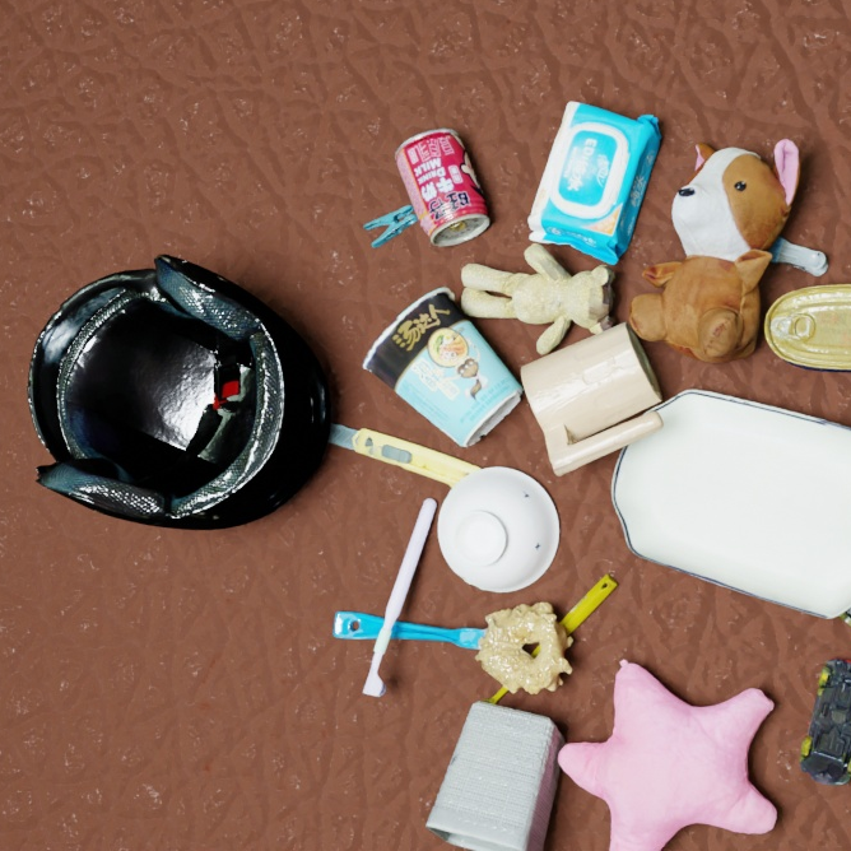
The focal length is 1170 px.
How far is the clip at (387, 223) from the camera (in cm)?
115.2
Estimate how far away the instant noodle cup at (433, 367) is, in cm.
108.1
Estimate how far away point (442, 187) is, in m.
1.078
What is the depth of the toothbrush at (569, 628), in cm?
107.8
